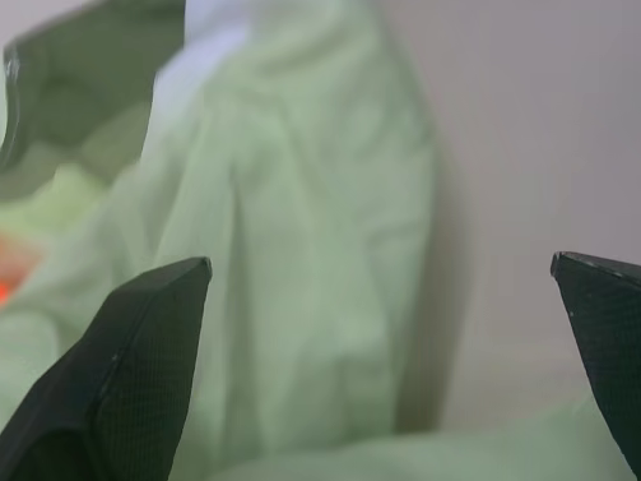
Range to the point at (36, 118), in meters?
Roughly 0.277 m.

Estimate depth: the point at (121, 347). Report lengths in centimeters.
Roughly 6.6 cm.

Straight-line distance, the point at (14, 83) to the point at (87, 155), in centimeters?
Roughly 10.4 cm.

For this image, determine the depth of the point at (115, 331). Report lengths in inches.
Roughly 2.7 in.

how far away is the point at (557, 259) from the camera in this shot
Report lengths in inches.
Roughly 4.1 in.

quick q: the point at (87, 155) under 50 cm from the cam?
Yep.

